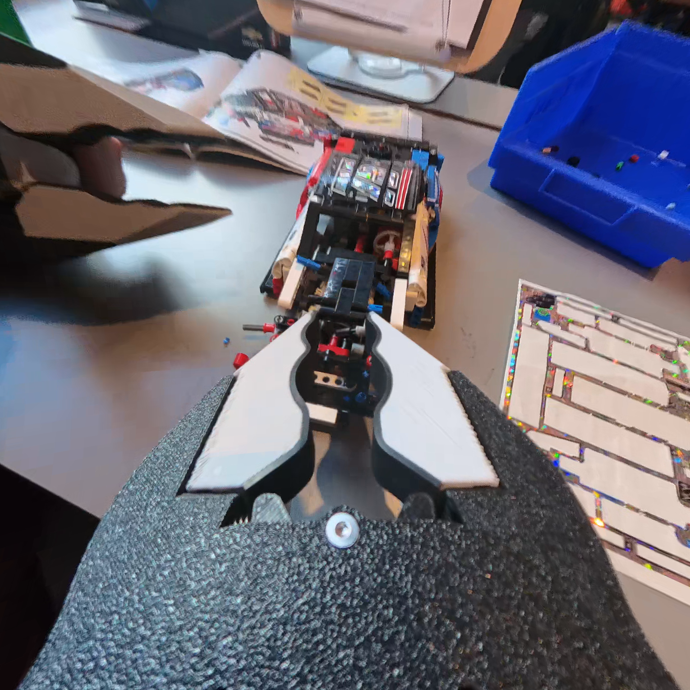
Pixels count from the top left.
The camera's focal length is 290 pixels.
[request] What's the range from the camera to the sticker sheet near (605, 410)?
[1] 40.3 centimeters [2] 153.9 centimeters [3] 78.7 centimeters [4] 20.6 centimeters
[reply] 4
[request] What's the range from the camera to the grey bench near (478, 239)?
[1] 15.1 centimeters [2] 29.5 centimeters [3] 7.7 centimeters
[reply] 2
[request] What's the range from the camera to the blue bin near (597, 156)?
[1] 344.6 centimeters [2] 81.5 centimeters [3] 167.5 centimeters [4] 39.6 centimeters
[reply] 4
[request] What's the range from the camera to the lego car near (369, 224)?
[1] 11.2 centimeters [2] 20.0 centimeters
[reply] 2
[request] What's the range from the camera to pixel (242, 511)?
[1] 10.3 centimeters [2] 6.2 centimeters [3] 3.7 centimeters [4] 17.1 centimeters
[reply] 2
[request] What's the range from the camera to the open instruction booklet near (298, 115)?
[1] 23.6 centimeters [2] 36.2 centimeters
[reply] 2
